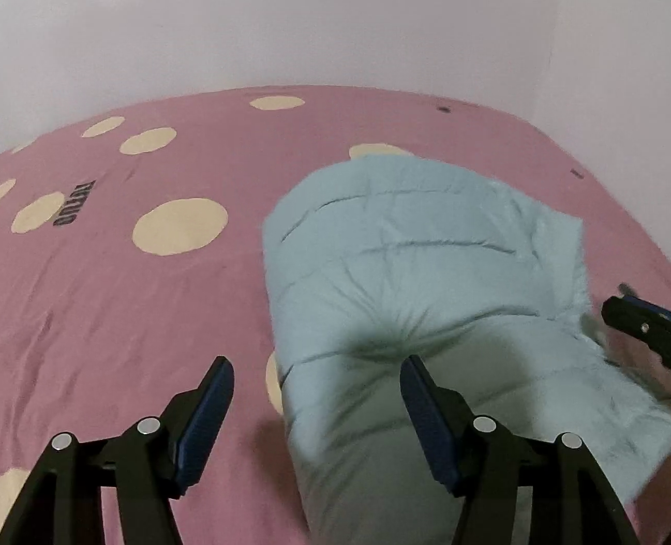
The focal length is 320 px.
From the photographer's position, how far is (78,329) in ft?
0.672

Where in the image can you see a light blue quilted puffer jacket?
(421, 270)

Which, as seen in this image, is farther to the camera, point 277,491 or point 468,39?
point 468,39

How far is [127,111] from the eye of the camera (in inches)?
23.72

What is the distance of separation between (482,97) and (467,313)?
889 millimetres

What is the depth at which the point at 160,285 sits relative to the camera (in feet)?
0.821

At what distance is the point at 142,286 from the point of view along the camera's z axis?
9.74 inches

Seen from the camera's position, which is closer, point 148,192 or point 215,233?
point 215,233

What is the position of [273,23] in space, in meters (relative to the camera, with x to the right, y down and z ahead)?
(-0.134, -0.593, 0.580)

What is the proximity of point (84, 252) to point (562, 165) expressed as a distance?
0.892 m

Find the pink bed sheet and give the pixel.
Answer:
(85, 311)

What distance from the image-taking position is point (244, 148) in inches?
17.22

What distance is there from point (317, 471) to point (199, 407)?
74mm

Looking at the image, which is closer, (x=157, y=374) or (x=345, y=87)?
(x=157, y=374)

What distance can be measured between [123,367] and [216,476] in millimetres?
108

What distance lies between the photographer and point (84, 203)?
333 millimetres

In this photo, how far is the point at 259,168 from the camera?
395mm

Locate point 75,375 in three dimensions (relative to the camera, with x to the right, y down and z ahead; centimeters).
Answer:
(-19.7, 7.7, 17.6)

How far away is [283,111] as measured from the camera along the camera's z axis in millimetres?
555
